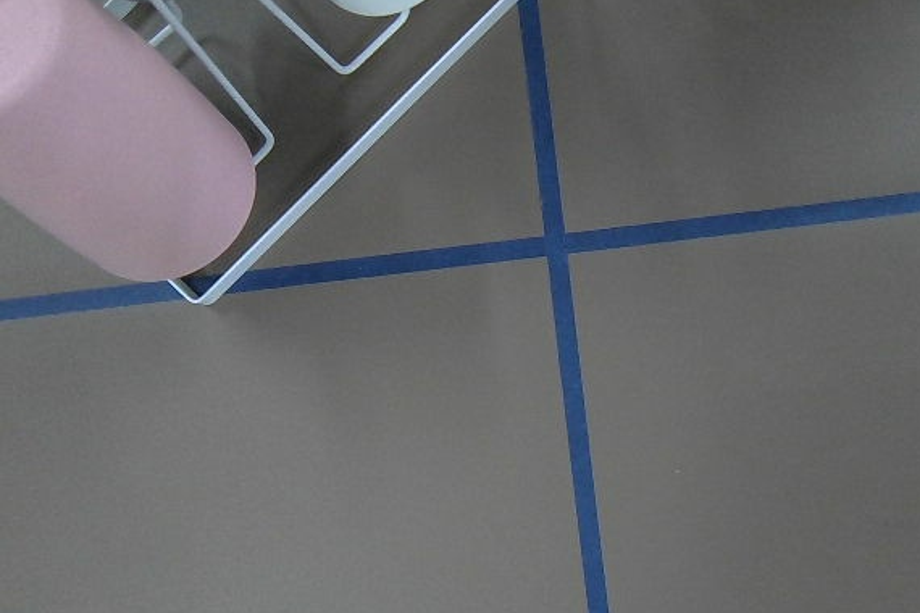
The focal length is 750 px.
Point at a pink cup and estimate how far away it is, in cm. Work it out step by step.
Location: (120, 160)
Edges: (32, 220), (156, 53)
Apparent size = sqrt((156 - 32)^2 + (220 - 53)^2) = 208 px
True size ≈ 7.0 cm
Depth = focal length * true size / apparent size = 750 * 7.0 / 208 = 25.2 cm
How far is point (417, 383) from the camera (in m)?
0.360
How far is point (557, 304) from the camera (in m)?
0.359
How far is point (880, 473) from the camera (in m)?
0.357
